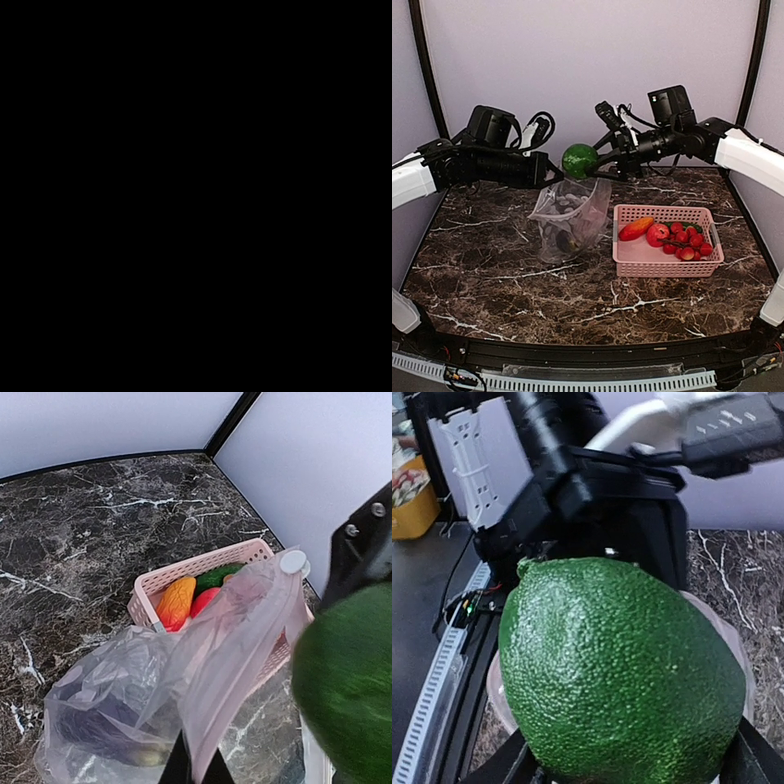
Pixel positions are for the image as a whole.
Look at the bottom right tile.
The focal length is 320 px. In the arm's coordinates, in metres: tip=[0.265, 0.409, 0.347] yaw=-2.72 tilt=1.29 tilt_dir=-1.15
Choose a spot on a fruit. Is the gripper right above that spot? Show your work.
Fruit: pixel (621, 673)
Where the gripper would land: (637, 723)
Gap right in the image ≈ -0.003 m
Gap up in the image ≈ -0.003 m
Image right, in the arm's axes = (cos(yaw), sin(yaw)) = (cos(-2.72), sin(-2.72)) = (-0.912, -0.409)
Image up, in the arm's axes = (-sin(yaw), cos(yaw)) = (0.409, -0.912)
Move = gap right × image right + gap up × image up = -0.003 × (-0.912, -0.409) + (-0.003) × (0.409, -0.912) = (0.002, 0.004) m
Goal = tip + move = (0.265, 0.409) + (0.002, 0.004) = (0.267, 0.413) m
Distance to move = √(0.002² + 0.004²) = 0.004 m
Lined up (within 0.02 m)? 0.004 < 0.02, so yes
